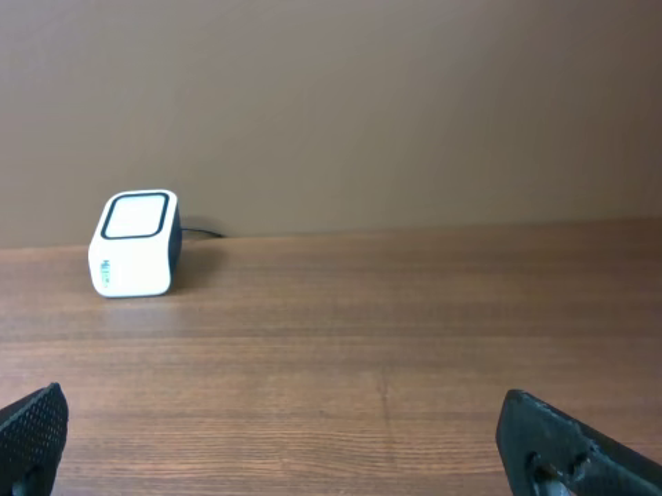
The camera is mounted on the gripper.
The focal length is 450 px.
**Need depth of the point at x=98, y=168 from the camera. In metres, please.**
0.579 m from the camera.

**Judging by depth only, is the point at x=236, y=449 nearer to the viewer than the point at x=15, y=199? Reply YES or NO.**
YES.

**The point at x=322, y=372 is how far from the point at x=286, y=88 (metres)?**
About 0.357 m.

